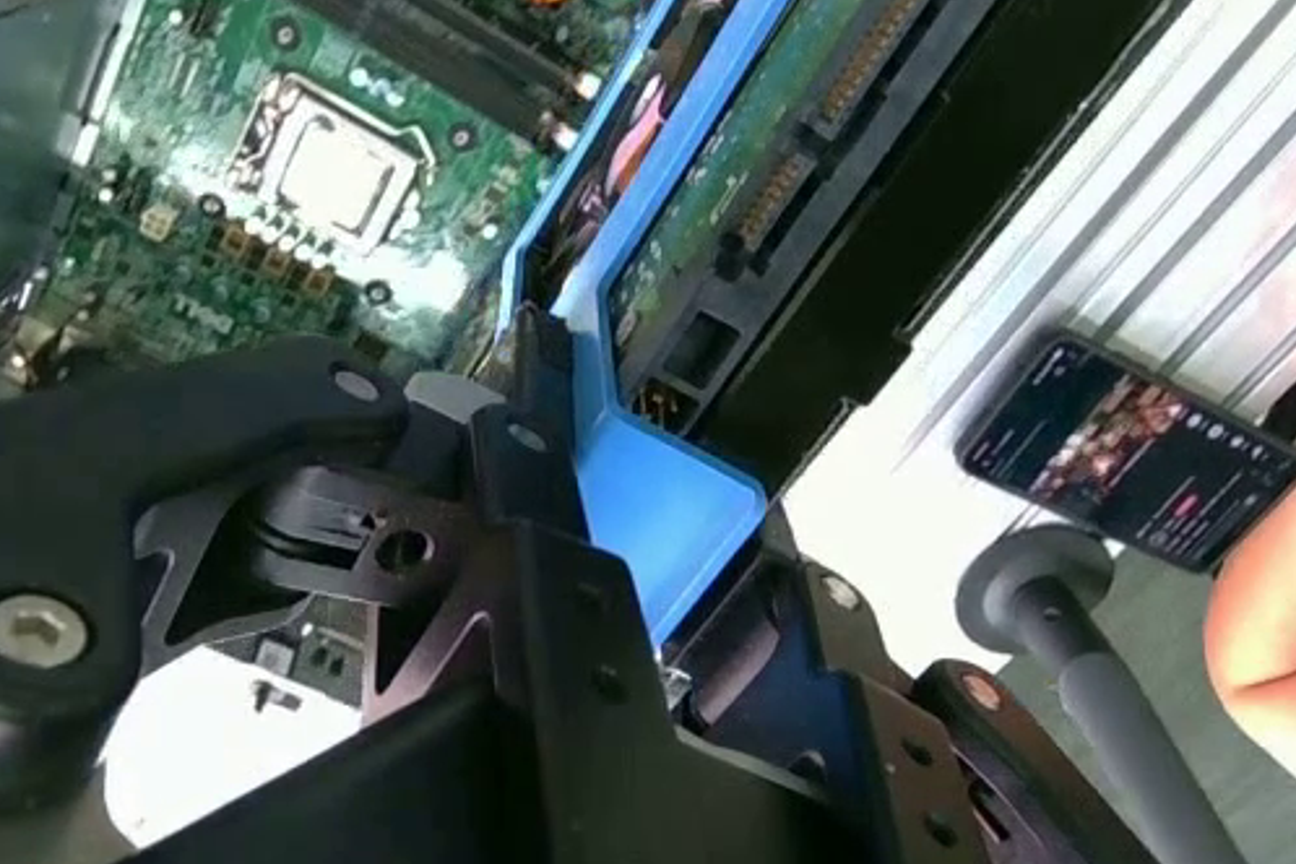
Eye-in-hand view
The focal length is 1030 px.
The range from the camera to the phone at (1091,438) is 18.9 inches.
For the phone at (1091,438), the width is 3.2 inches.
